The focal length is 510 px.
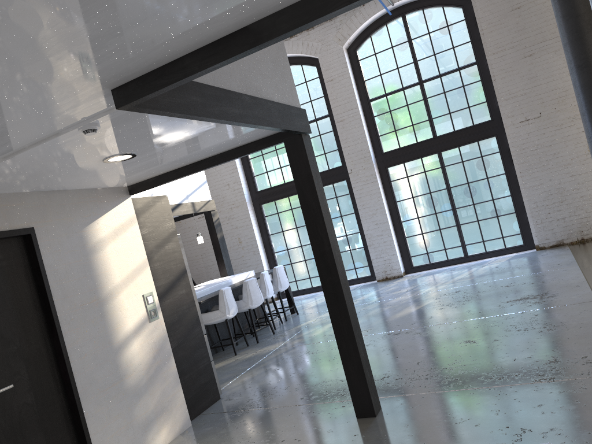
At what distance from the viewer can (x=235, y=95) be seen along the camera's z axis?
300cm

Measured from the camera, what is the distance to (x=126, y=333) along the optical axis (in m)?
4.30

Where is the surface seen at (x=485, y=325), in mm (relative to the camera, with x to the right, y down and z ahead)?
(2008, 1016, 5436)

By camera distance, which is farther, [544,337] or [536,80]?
[536,80]

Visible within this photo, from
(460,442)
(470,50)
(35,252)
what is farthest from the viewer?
(470,50)

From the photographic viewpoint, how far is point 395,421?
12.1ft

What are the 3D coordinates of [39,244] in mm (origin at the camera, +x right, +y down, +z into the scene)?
(-1880, 109, 3758)

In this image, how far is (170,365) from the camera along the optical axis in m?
4.68

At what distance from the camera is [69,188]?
4055mm

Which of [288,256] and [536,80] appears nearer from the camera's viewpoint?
[536,80]

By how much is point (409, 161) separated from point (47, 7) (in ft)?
30.5

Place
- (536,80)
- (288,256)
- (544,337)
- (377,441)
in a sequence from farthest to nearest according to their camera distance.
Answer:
(288,256) → (536,80) → (544,337) → (377,441)

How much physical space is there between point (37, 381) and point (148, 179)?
1.89 metres

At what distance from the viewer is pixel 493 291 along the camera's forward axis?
272 inches

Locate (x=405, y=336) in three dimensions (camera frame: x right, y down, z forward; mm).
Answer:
(1245, 1215, 5828)

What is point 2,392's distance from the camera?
333 centimetres

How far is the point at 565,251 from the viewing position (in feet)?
27.5

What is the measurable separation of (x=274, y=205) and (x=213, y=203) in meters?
2.34

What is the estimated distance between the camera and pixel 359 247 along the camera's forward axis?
10862 millimetres

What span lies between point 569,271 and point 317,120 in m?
5.89

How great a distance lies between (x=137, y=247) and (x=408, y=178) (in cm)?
683

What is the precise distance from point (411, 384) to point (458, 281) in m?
4.28

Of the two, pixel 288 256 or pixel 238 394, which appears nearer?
pixel 238 394
